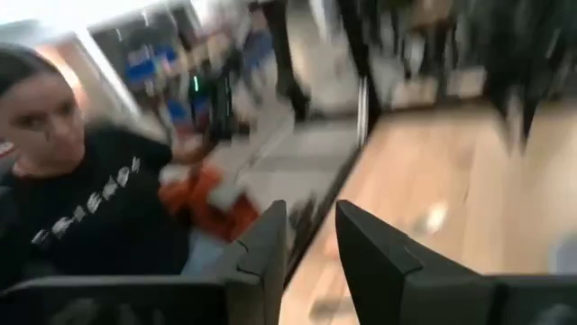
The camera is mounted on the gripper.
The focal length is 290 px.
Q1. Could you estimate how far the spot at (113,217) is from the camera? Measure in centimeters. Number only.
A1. 56.9

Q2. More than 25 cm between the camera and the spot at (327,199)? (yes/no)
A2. Yes.

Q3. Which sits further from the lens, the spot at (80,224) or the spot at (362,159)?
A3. spot at (362,159)

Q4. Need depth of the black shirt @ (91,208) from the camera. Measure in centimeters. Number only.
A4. 54.8

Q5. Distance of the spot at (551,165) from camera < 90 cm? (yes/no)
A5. Yes.

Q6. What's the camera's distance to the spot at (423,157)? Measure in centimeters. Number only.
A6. 60.5

